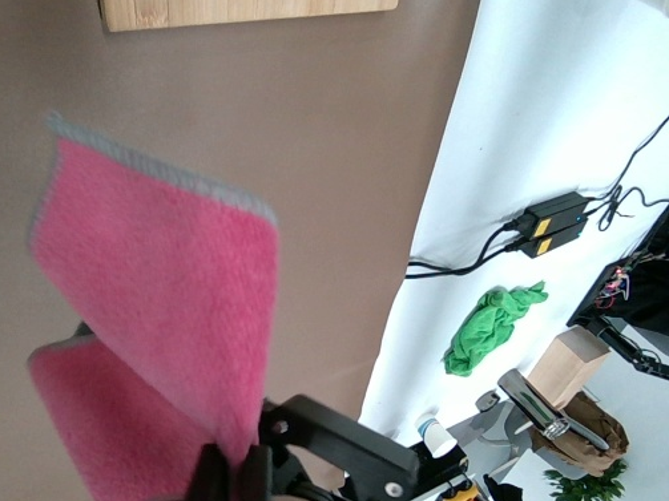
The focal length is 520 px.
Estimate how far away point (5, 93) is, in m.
0.341
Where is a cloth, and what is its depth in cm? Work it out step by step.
Position in the image: (491, 324)
Edge pixels: (445, 371), (521, 289)
Size in the image = √((521 - 445)² + (371 - 289)²) = 112 px
True size ≈ 22.2 cm
Distance = focal length · true size / size in the image = 520 · 22.2 / 112 = 103.1 cm
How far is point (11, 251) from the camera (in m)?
0.419
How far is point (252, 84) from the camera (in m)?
0.422
